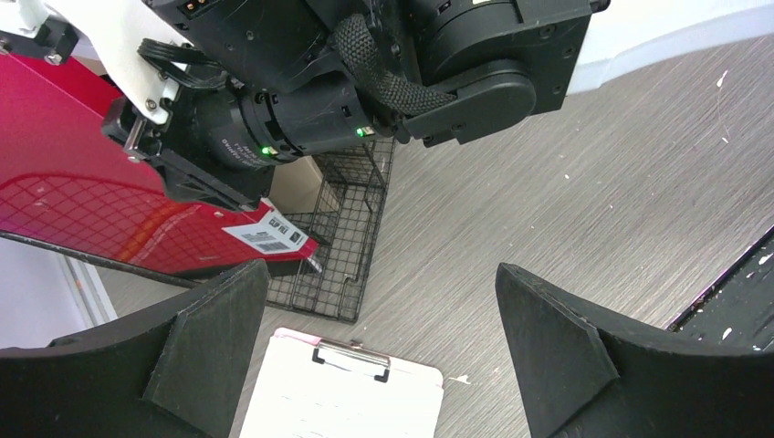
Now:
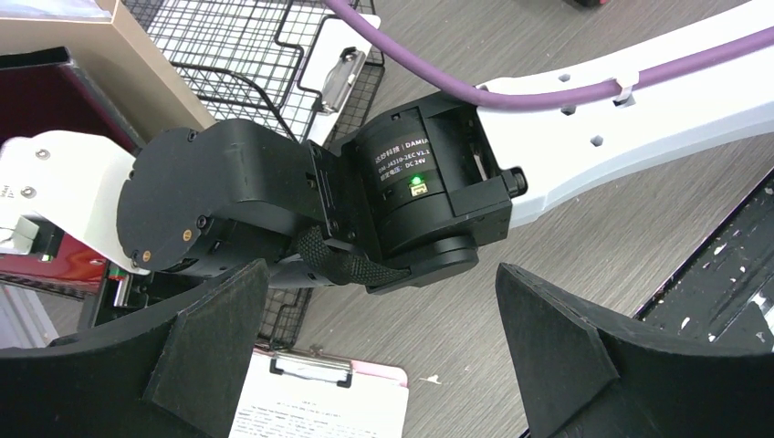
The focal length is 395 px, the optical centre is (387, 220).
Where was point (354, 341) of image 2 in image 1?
[387, 339]
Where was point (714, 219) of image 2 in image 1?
[758, 228]
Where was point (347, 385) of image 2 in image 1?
[384, 380]
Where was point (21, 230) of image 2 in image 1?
moved
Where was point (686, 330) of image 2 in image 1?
[728, 341]
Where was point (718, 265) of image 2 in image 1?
[764, 276]
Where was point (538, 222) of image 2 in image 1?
[571, 228]
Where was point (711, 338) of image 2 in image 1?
[756, 350]
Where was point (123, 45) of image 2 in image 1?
hidden
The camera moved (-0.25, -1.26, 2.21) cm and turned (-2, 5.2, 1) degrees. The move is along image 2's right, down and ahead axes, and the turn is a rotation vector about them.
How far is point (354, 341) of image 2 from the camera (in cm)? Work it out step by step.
Same point in image 1: (387, 339)
Lens distortion: small
With the camera's turn undone = (387, 339) rotated by (2, -5.2, -1) degrees = (353, 325)
Disparity in y = 325 − 341 = -16 px
Pixels from centre = 325 − 220 = 105 px
Depth = (focal length × move down − pixels from centre × move ahead) ÷ disparity = (395 × (-1.26) − 105 × 2.21) ÷ (-16) = (-497.7 − 232.05) ÷ (-16) = -729.75 ÷ (-16) = 45.6 cm
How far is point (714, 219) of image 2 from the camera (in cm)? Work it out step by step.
Same point in image 1: (758, 228)
Lens distortion: small
With the camera's turn undone = (758, 228) rotated by (2, -5.2, -1) degrees = (696, 208)
Disparity in x = 696 − 714 = -18 px
Pixels from centre = 696 − 387 = 309 px
Depth = (focal length × move right − pixels from centre × move ahead) ÷ disparity = (395 × (-0.25) − 309 × 2.21) ÷ (-18) = (-98.75 − 682.89) ÷ (-18) = -781.64 ÷ (-18) = 43.4 cm
